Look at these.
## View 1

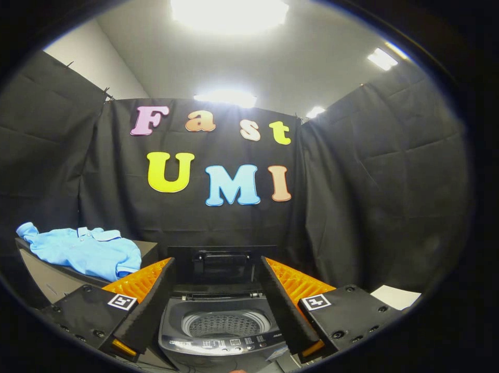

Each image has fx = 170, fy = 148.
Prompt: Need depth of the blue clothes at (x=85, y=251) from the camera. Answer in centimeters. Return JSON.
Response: {"answer_cm": 19.1}

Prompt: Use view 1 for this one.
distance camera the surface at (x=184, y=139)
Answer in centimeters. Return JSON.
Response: {"answer_cm": 112.5}

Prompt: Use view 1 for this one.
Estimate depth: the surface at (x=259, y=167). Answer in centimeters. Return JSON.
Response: {"answer_cm": 119.7}

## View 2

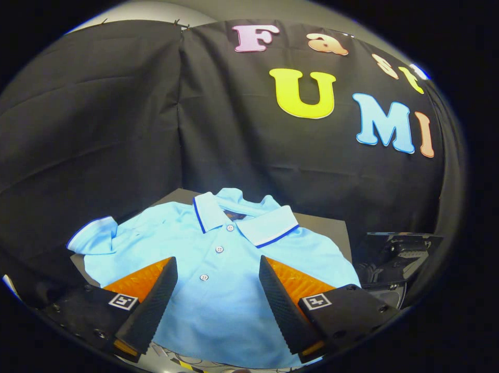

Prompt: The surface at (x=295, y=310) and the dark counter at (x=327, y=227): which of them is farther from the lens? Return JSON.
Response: {"answer": "dark counter at (x=327, y=227)"}

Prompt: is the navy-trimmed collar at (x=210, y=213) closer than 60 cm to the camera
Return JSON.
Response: {"answer": true}

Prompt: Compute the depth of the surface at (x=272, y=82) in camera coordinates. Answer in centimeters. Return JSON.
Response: {"answer_cm": 69.0}

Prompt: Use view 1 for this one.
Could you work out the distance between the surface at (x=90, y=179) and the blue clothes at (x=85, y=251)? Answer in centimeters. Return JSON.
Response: {"answer_cm": 90.9}

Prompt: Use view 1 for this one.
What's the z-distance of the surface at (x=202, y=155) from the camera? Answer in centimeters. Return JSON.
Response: {"answer_cm": 112.5}

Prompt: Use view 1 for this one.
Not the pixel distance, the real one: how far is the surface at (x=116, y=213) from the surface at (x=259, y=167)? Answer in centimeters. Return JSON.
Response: {"answer_cm": 103.4}

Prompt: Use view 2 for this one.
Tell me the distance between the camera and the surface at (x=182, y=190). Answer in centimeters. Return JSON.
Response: {"answer_cm": 38.6}

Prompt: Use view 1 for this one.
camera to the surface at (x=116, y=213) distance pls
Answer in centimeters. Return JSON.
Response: {"answer_cm": 82.4}

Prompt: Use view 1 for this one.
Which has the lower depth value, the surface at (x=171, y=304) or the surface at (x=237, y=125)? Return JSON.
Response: {"answer": "surface at (x=171, y=304)"}

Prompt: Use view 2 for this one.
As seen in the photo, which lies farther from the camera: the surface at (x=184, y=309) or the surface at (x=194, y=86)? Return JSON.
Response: {"answer": "surface at (x=194, y=86)"}

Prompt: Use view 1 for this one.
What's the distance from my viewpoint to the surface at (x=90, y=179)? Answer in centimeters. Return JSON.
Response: {"answer_cm": 73.4}

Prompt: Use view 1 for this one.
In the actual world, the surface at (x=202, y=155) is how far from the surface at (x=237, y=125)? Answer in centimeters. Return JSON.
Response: {"answer_cm": 38.8}

